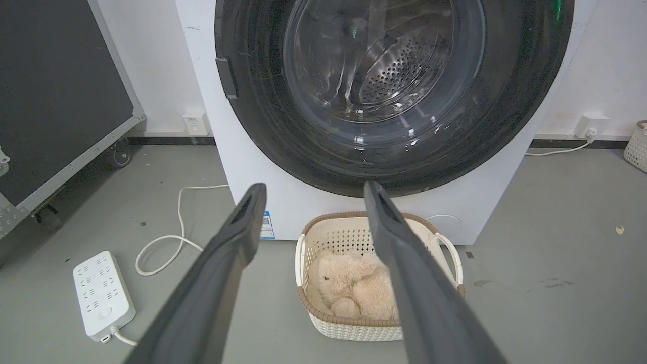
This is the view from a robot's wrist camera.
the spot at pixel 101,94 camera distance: 86.9 cm
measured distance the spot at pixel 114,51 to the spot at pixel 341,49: 99.3 cm
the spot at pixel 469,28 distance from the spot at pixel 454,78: 7.9 cm
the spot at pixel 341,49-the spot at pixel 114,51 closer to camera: the spot at pixel 341,49
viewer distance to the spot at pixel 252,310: 55.7 cm
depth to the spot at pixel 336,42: 40.3 cm
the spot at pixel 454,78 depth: 41.9 cm
